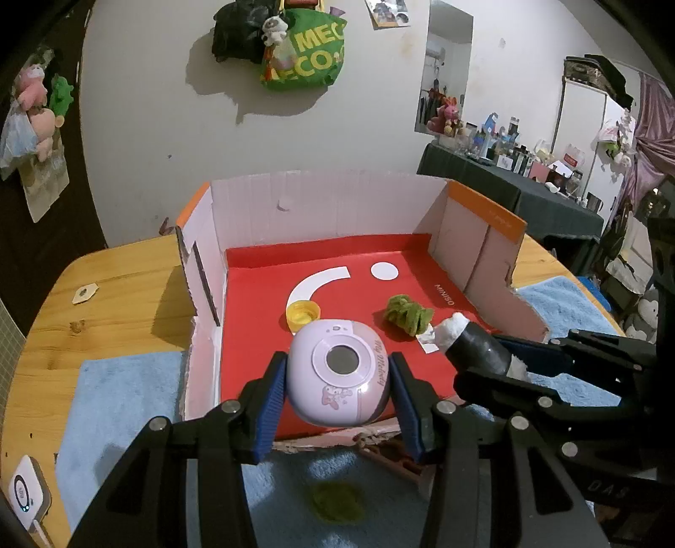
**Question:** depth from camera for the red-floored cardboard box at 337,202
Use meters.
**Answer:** Around 0.272 m

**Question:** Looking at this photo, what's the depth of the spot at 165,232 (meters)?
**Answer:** Around 1.140 m

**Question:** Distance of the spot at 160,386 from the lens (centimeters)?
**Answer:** Around 16.4 cm

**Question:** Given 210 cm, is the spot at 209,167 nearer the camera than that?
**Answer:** Yes

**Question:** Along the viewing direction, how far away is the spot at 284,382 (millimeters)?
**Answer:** Around 106 mm

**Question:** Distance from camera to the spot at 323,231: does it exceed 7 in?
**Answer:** Yes

